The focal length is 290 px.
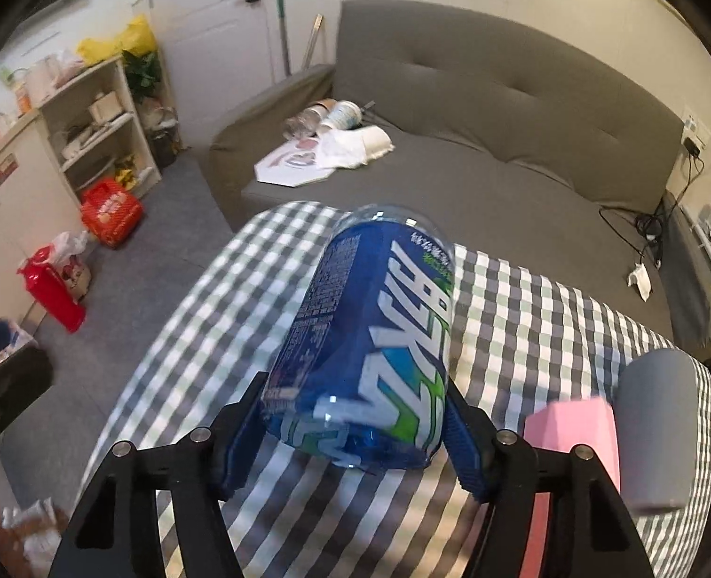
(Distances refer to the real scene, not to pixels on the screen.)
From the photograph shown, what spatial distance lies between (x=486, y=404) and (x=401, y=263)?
0.333ft

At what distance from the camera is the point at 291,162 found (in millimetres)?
670

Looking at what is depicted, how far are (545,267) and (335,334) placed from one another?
0.56m

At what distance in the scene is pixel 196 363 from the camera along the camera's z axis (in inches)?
6.21

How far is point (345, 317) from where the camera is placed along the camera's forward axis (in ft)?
0.31

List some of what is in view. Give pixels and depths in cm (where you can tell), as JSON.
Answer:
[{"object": "grey cup", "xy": [655, 424]}, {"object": "checked tablecloth", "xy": [542, 311], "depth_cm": 18.0}, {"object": "pink cup", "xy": [575, 434], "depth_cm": 8.9}]

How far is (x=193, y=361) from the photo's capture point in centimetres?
15.8

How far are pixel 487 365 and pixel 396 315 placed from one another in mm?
100

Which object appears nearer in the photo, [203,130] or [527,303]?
[527,303]

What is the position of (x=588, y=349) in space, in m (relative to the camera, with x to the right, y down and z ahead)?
(0.174, 0.043, 0.161)

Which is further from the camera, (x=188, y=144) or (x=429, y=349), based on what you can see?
(x=188, y=144)

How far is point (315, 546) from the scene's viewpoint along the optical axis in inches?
3.95

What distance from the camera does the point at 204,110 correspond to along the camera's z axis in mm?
1202

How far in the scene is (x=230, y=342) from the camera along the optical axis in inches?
6.59

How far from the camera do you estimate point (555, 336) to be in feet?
0.55

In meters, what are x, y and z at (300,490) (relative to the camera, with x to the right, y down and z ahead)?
(-0.028, 0.101, 0.119)

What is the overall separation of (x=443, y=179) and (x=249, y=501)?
697 millimetres

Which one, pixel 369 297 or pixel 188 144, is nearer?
pixel 369 297
